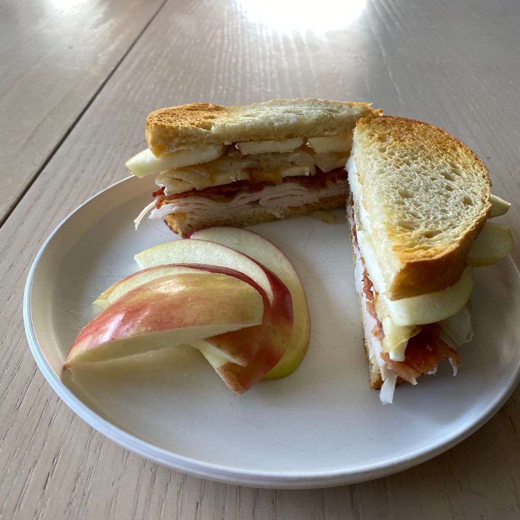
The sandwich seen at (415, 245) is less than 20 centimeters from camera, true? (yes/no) no
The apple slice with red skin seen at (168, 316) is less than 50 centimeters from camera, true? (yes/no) yes
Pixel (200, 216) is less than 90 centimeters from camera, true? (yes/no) yes
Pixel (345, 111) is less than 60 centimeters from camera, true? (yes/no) yes
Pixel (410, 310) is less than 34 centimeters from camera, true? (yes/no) yes
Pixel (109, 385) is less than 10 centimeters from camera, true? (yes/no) no
